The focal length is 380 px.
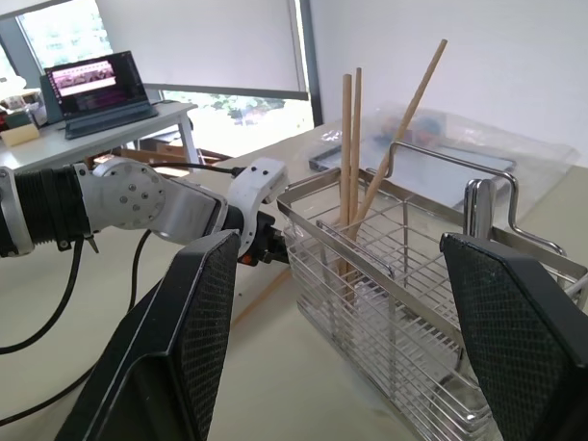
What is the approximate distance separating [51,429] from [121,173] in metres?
0.24

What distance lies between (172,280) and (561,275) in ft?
0.69

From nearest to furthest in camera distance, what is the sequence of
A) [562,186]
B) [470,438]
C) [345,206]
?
[470,438] < [345,206] < [562,186]

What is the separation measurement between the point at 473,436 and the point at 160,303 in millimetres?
265

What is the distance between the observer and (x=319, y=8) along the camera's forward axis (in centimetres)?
100.5

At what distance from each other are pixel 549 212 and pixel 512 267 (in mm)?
521

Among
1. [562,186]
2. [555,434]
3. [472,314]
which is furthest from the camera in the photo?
[562,186]

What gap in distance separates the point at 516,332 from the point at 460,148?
678mm

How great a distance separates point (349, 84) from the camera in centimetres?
30.0

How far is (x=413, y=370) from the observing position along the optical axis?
283 mm

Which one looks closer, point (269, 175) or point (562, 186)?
point (269, 175)

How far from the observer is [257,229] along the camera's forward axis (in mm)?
392

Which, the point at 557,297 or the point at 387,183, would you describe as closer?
the point at 557,297

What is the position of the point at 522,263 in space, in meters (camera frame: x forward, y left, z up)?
(0.074, -0.044, -0.008)

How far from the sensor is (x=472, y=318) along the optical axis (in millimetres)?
85

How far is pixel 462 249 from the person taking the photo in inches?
3.62

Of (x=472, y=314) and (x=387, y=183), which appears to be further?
(x=387, y=183)

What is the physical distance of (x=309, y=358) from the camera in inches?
14.25

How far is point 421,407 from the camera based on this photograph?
0.910 ft

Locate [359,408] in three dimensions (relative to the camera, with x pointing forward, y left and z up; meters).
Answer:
(0.312, -0.054, -0.155)

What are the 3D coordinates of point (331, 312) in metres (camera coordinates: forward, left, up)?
(0.359, -0.035, -0.087)

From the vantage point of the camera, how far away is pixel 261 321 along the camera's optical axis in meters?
0.41

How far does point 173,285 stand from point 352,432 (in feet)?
0.92
